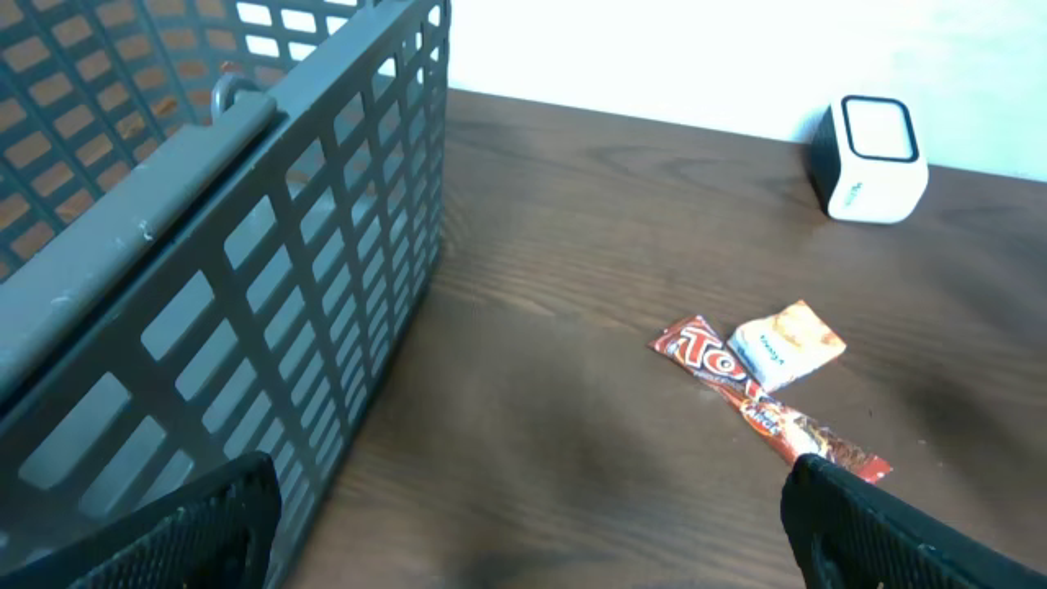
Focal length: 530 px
### Ignore everything else; how wide is the packet at (782, 344)?
(1) 50 mm
(2) 75 mm
(1) 50 mm

### So how far away from us is the packet at (782, 344) in this picture?
(1) 581 mm
(2) 405 mm
(3) 282 mm
(4) 197 mm
(2) 405 mm

